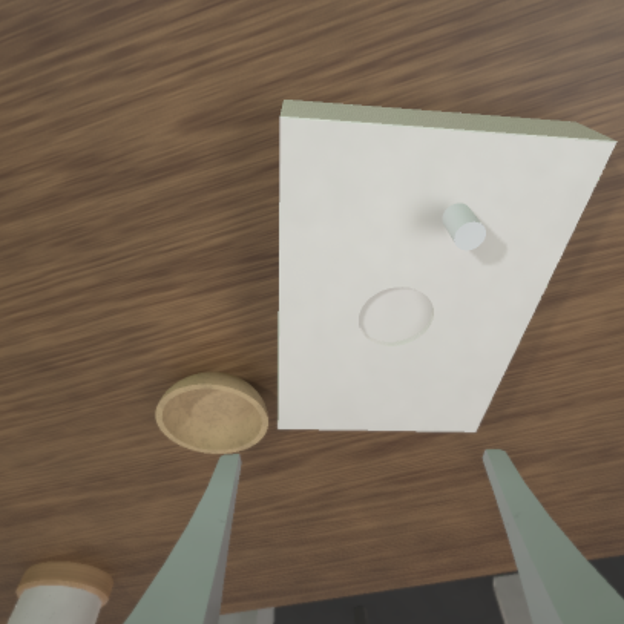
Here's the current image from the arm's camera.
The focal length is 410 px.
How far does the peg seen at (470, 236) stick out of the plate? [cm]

2

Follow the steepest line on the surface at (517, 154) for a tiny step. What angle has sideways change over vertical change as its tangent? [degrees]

90

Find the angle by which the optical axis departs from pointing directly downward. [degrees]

38

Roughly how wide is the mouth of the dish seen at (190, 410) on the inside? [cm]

6

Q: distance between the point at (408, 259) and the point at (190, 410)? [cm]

19

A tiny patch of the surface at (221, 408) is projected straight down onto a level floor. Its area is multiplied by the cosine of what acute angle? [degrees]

0

